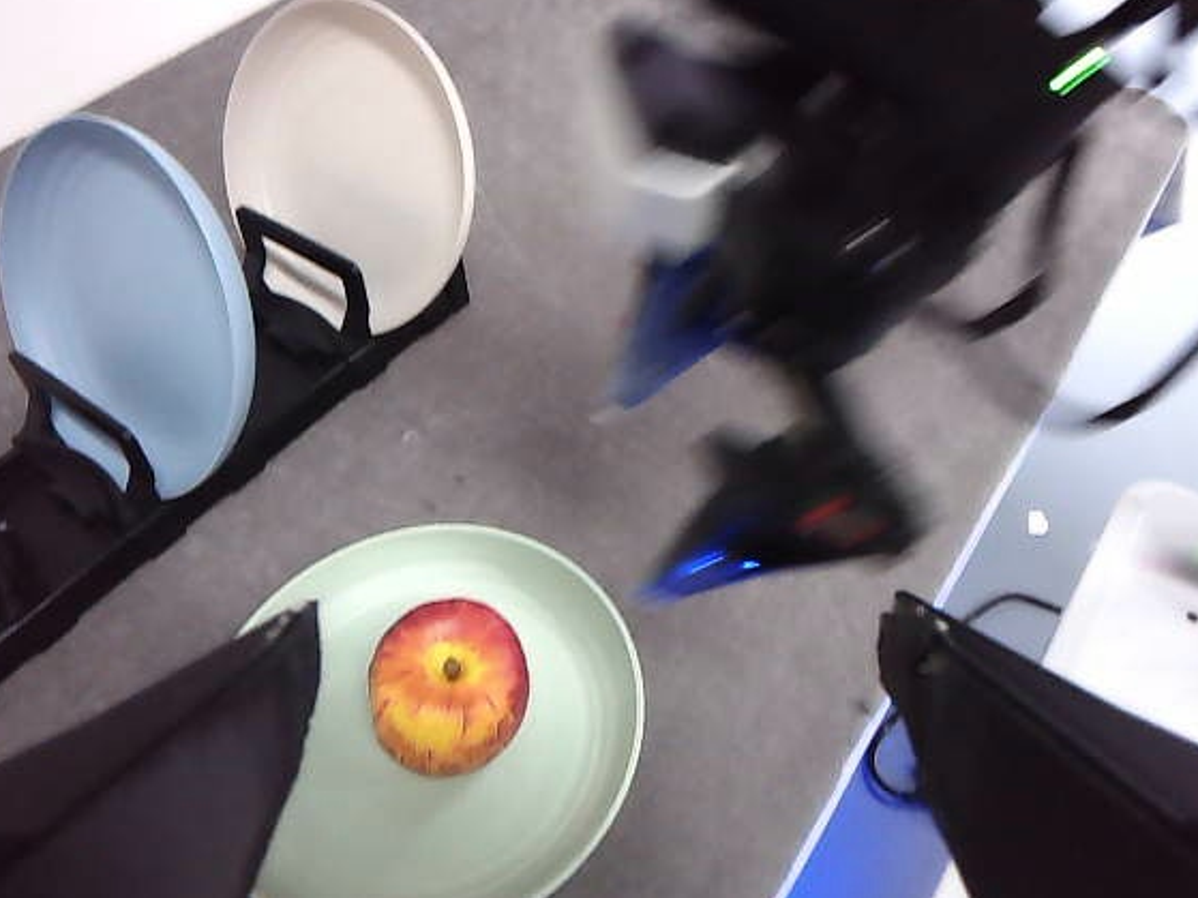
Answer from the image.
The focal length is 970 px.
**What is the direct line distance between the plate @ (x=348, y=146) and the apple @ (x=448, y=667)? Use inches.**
13.9 in

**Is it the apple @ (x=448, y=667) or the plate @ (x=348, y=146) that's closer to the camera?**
the apple

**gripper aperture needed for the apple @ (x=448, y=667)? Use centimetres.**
6.8 cm

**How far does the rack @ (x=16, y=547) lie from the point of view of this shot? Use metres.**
0.514 m

